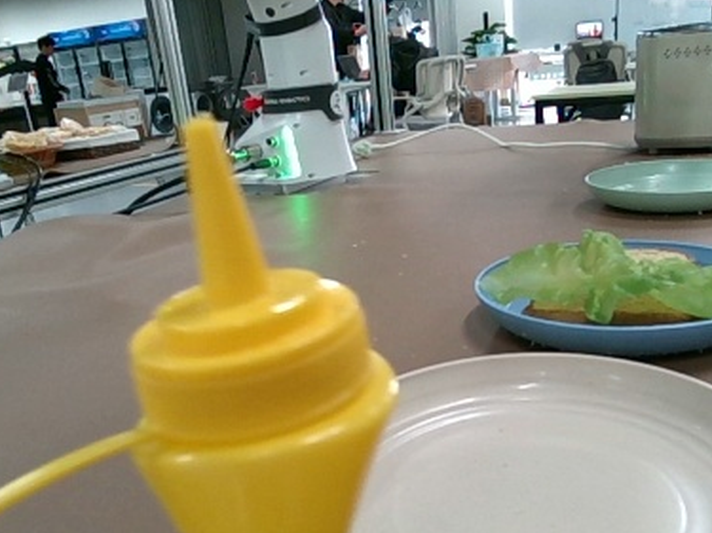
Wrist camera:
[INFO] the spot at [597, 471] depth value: 0.310 metres
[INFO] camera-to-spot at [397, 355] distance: 0.470 metres
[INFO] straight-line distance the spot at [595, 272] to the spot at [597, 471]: 0.186 metres
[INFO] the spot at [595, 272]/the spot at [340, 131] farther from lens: the spot at [340, 131]
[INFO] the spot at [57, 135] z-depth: 2.125 metres
